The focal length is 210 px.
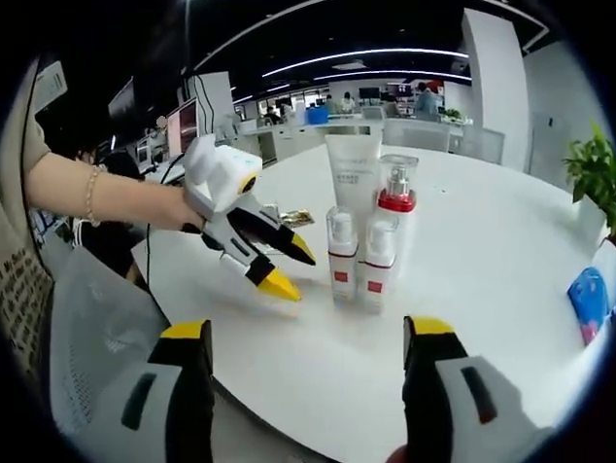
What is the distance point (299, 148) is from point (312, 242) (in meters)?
2.67

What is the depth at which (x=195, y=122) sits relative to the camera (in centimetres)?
56.0

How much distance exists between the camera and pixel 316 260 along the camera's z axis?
323mm

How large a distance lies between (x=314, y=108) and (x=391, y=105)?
1.82m

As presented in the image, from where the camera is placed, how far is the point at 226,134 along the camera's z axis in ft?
11.48

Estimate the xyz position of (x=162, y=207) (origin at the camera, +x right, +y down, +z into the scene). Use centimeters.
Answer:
(-16.7, -2.7, 19.1)

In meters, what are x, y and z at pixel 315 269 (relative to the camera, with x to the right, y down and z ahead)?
(0.011, 0.058, 0.304)

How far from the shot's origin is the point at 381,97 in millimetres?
3985

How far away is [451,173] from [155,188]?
794 mm

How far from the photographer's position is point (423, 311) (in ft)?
0.68

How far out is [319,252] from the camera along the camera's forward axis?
0.34 m

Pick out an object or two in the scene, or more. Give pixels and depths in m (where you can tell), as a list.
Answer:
- red-collared pump bottle [395, 206]: 0.184 m
- round white table [503, 279]

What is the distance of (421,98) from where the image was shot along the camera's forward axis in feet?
9.34

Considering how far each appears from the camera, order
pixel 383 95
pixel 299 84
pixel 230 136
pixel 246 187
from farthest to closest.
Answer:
1. pixel 299 84
2. pixel 383 95
3. pixel 230 136
4. pixel 246 187

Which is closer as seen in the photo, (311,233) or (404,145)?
(311,233)

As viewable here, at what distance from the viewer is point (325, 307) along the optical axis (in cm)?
24.3

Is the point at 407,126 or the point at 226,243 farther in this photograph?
the point at 407,126

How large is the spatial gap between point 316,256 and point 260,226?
11.6 centimetres
